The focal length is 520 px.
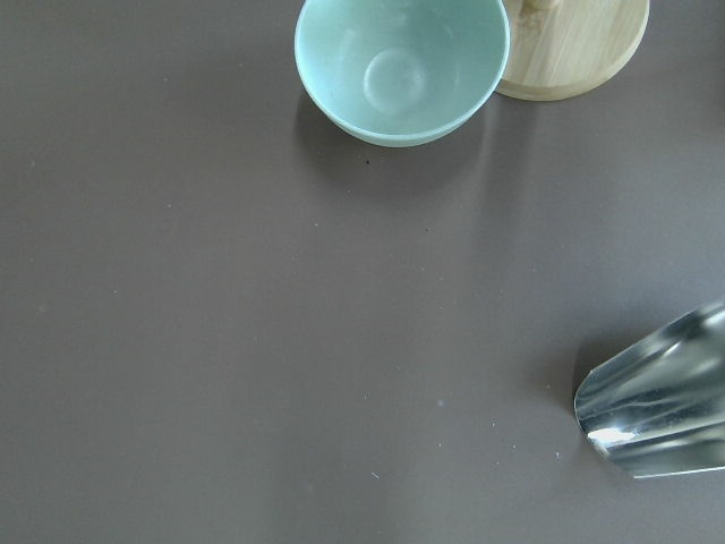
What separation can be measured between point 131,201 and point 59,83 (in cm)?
11.5

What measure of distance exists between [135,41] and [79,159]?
10.1 cm

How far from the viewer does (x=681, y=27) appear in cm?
37.2

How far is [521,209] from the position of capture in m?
0.36

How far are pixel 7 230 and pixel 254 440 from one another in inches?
9.53

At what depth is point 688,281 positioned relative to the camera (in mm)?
347

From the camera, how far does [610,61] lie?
0.36m

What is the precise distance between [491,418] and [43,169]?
14.62 inches

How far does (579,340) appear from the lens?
34.7cm

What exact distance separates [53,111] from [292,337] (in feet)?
0.84

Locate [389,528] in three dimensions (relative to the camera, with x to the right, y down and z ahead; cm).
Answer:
(1.6, 16.7, 33.9)

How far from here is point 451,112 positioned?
347 mm

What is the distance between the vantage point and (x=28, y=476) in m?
0.36

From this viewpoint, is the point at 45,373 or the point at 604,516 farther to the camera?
the point at 45,373

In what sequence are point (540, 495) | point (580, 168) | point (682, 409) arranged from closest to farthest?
1. point (682, 409)
2. point (540, 495)
3. point (580, 168)

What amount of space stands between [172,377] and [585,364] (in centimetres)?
27.9

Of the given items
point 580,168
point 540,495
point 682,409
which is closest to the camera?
point 682,409

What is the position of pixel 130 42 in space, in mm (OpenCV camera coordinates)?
(-180, -176, 403)

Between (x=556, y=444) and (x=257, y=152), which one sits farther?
(x=257, y=152)

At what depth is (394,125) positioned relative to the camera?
367 millimetres

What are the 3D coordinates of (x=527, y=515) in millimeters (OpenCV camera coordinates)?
(104, 156, 334)

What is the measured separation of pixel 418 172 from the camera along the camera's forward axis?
0.37 m

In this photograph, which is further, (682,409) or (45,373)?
(45,373)
